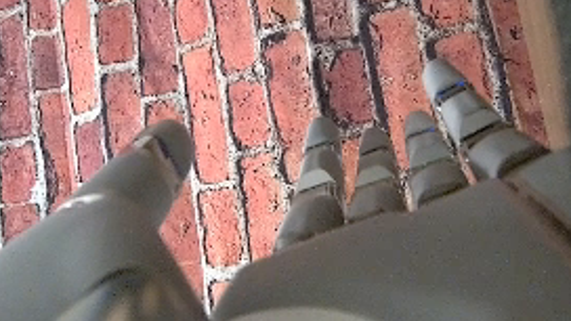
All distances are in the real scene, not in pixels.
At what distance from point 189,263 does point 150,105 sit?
0.703 ft

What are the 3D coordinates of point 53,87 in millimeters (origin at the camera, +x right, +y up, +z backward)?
(-366, 110, -742)

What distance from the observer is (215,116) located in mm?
646

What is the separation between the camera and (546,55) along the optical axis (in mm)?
429

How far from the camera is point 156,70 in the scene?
0.69 metres

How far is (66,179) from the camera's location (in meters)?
0.74

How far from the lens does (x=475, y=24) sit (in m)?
0.52

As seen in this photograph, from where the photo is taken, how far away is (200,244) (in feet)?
2.15

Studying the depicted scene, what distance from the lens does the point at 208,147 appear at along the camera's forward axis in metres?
0.65

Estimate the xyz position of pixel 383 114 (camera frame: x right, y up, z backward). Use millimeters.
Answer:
(118, 53, -558)

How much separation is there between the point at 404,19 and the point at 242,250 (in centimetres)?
33.9

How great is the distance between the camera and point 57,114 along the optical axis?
29.13 inches

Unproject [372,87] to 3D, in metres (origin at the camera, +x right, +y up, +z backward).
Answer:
(0.107, 0.084, -0.561)

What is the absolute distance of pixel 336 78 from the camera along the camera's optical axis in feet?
1.89

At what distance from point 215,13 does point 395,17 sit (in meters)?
0.25
